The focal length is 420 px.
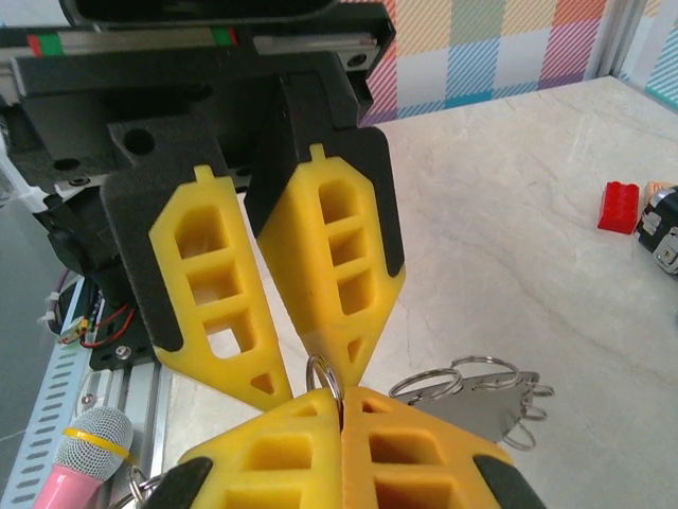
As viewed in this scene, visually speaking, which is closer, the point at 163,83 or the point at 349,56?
the point at 163,83

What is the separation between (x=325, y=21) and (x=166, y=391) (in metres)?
0.359

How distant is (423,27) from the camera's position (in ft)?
2.078

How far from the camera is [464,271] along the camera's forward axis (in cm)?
43.4

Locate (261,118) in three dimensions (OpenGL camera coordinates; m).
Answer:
(-0.019, 0.036, -0.110)

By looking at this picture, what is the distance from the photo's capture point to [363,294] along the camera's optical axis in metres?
0.112

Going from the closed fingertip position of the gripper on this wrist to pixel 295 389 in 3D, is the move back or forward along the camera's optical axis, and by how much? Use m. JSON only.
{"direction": "forward", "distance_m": 0.271}

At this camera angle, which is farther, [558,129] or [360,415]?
[558,129]

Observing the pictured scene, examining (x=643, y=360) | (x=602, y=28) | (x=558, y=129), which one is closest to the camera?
(x=643, y=360)

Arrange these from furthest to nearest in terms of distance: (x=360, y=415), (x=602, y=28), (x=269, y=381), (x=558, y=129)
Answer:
(x=602, y=28) → (x=558, y=129) → (x=269, y=381) → (x=360, y=415)

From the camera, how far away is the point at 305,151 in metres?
0.098

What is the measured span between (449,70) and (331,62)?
0.669 m

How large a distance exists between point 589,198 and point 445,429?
0.512 metres

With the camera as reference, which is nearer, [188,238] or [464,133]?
[188,238]

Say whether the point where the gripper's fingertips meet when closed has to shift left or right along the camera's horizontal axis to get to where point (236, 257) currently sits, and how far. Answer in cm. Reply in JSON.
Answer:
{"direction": "left", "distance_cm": 2.3}

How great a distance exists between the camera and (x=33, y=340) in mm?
440

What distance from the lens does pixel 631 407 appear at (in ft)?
1.049

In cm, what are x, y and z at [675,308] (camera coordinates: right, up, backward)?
(31.0, -4.7, -37.4)

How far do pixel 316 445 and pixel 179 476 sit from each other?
0.069ft

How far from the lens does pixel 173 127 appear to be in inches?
3.48

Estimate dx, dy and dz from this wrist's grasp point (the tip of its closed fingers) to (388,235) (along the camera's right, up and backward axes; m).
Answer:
(0.013, 0.040, -0.016)

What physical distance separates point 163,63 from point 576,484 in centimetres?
35.1

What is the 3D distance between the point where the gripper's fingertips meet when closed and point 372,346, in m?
0.022

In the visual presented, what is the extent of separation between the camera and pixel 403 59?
66.3 centimetres

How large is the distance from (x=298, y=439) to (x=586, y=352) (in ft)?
1.198

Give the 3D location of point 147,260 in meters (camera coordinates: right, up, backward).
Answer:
(-0.037, -0.001, -0.083)

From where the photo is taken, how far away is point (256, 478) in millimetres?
59
